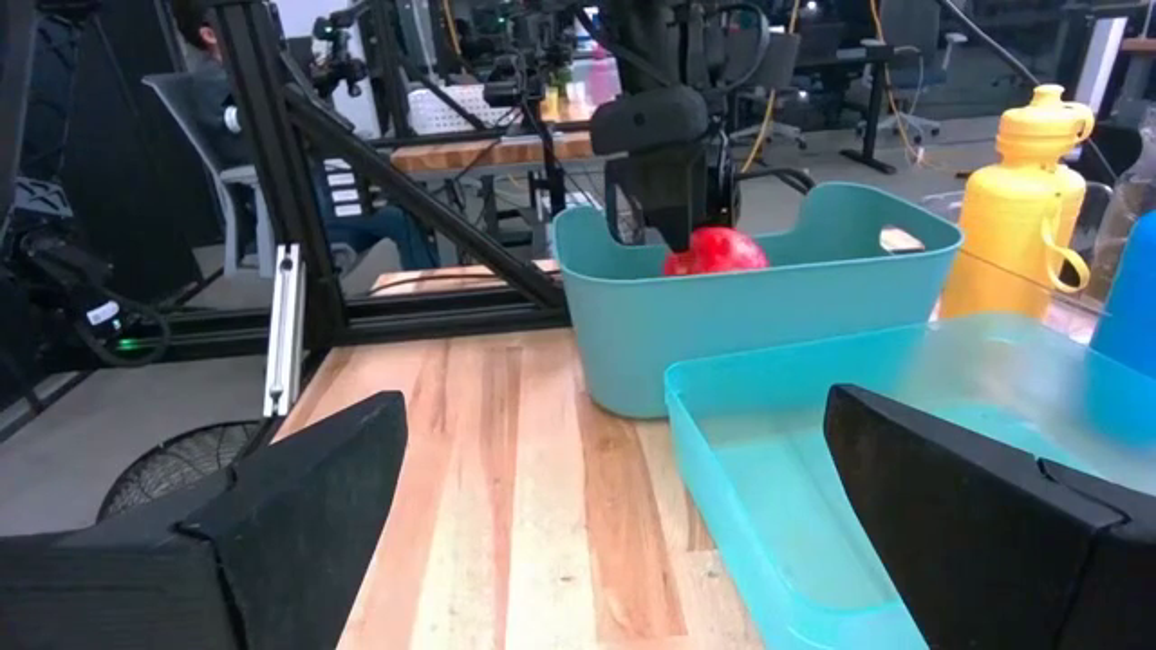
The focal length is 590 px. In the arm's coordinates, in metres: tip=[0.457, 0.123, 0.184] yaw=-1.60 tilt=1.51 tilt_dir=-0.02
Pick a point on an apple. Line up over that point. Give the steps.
Apple: pixel (725, 251)
Going straight down, the gripper lands: below the image
Error right in the image ≈ 0.084 m
Error up in the image ≈ 0.298 m
Image right, in the arm's axes = (cos(yaw), sin(yaw)) = (cos(-1.60), sin(-1.60)) = (-0.029, -1.000)
Image up, in the arm's axes = (-sin(yaw), cos(yaw)) = (1.000, -0.029)
Move = error right × image right + error up × image up = 0.084 × (-0.029, -1.000) + 0.298 × (1.000, -0.029) = (0.296, -0.093) m
New position = tip + move = (0.457, 0.123) + (0.296, -0.093) = (0.753, 0.030) m
Distance to move = √(0.296² + (-0.093)²) = 0.310 m
Lined up before moving (within 0.02 m)? 0.310 ≥ 0.02, so no
